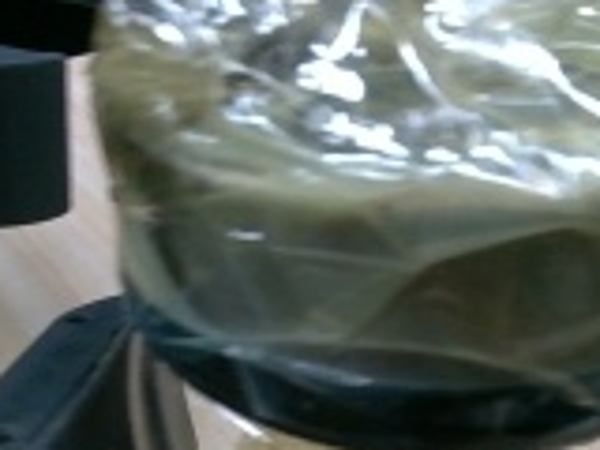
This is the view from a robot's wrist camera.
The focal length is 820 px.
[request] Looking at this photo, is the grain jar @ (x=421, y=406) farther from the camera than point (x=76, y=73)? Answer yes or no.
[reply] no
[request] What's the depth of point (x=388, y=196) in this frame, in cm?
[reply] 4.3cm
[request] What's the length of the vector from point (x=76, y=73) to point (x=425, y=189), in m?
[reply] 0.361m
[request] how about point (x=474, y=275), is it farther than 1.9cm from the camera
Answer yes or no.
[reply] yes
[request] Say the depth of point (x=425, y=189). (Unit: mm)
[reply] 43mm
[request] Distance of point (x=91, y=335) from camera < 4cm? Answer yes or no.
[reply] no
